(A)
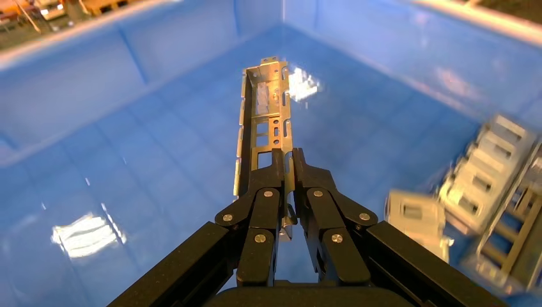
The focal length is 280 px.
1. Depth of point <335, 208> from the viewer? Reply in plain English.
Maybe 11.1 cm.
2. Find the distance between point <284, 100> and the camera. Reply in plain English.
Around 19.0 cm.
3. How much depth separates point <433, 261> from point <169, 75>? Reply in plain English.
About 26.7 cm further away.
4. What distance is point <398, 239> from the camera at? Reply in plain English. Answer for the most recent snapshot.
Roughly 9.5 cm.
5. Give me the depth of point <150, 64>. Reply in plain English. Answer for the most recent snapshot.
About 32.6 cm.
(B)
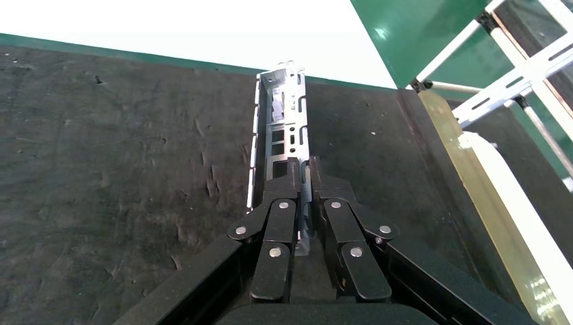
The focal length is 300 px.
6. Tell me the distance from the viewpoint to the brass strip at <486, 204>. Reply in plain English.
I'd estimate 25.7 cm.
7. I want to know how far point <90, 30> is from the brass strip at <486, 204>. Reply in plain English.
About 34.6 cm apart.
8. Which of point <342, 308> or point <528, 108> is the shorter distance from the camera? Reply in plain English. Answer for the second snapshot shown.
Point <342, 308>, I think.
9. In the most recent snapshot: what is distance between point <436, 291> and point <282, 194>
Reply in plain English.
They're about 7.1 cm apart.
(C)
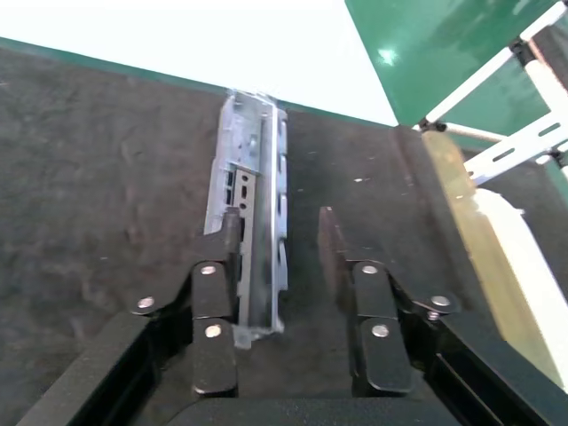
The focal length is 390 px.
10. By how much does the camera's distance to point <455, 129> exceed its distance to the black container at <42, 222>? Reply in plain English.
That's about 96.8 cm.
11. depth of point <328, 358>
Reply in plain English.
Roughly 18.5 cm.
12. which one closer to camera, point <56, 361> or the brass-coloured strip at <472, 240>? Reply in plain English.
Point <56, 361>, it seems.
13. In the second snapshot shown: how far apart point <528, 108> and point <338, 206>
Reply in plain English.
~165.8 cm
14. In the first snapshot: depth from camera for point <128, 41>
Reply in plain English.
I'd say 29.4 cm.
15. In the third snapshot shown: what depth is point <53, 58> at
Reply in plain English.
About 18.7 cm from the camera.
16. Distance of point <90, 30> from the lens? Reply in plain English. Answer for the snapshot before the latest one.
Approximately 20.9 cm.
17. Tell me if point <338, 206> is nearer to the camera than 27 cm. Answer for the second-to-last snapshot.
yes
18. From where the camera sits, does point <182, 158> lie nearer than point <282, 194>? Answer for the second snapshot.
no
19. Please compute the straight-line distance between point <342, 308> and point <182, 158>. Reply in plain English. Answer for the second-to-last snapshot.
About 13.4 cm, straight-line.
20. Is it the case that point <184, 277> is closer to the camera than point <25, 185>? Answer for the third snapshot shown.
yes
